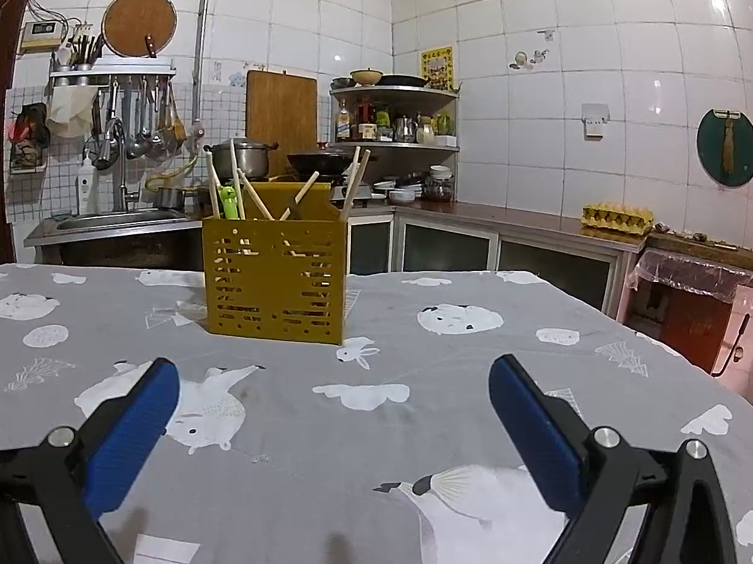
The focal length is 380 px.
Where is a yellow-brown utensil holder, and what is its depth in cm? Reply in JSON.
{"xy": [274, 278], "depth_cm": 39.0}
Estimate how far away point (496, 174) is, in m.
1.91
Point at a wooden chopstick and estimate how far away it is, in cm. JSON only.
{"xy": [298, 197], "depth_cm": 44.3}
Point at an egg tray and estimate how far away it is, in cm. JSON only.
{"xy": [624, 219], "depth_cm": 114.8}
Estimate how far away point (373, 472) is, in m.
0.21
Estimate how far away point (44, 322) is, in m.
0.37
